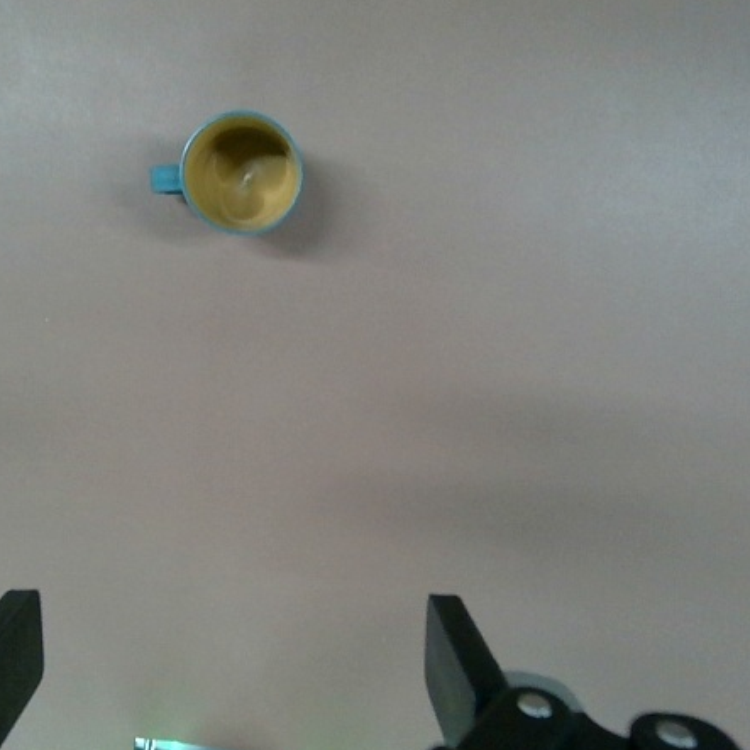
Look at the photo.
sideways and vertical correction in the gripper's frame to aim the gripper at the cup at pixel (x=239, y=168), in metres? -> 0.021 to the left, then 0.179 up
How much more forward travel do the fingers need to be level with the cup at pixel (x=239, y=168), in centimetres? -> 39.0
